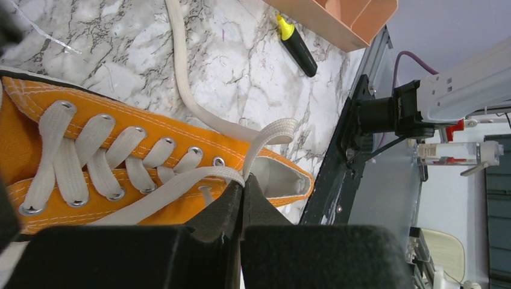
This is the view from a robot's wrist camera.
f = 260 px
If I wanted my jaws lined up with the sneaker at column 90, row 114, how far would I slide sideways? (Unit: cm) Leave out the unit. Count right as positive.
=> -7.7
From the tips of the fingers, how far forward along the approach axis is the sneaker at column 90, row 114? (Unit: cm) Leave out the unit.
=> 1.6
